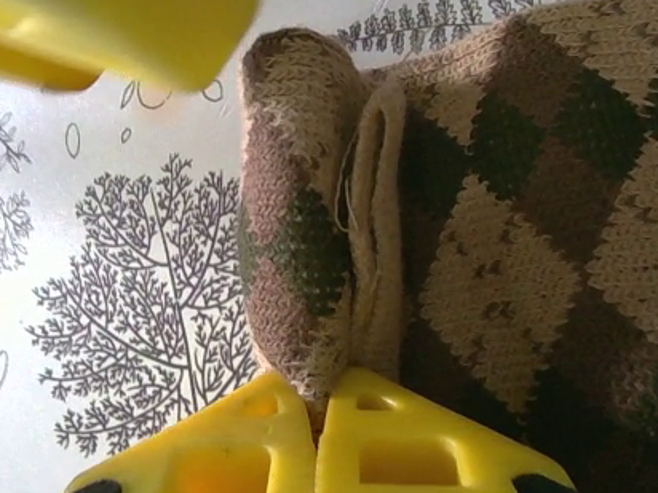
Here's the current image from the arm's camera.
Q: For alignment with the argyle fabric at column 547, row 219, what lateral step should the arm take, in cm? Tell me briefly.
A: About 3.4 cm to the right.
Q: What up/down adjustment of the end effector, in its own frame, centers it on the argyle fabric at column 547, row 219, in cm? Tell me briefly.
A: The gripper should go 2.6 cm up.
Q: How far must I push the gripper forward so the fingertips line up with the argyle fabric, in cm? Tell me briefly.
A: That'd be 1.1 cm.
